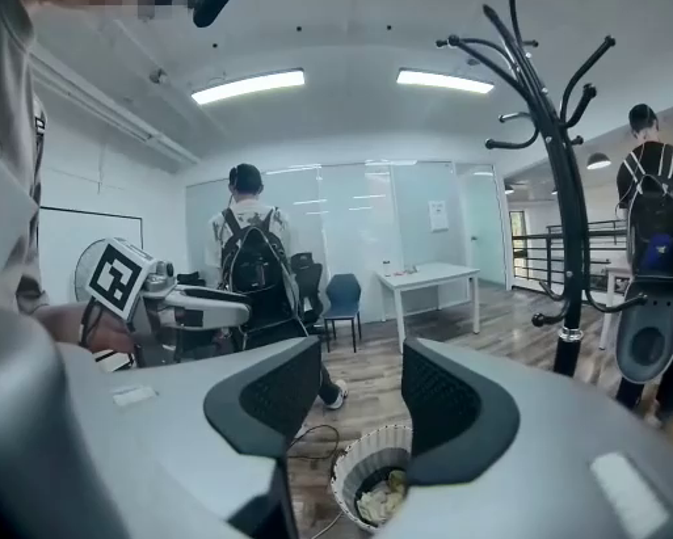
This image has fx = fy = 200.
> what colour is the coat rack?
The coat rack is black.
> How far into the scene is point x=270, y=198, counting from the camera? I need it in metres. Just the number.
2.64
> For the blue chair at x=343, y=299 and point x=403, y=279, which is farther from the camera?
blue chair at x=343, y=299
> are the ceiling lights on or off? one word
On
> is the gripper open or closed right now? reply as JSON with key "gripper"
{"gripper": "open"}
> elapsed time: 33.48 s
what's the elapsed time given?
33.48 s
